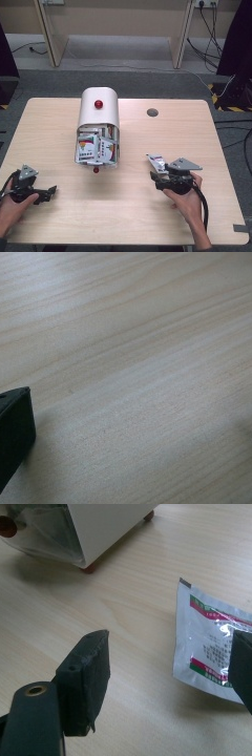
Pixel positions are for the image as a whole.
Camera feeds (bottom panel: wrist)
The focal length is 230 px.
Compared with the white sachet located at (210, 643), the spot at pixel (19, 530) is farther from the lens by 0.07 m.
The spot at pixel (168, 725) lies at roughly 0.14 m from the camera.
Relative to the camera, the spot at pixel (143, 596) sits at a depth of 0.21 m.
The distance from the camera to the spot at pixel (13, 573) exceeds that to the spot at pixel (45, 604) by 0.04 m.
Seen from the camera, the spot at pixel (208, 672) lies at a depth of 0.13 m.
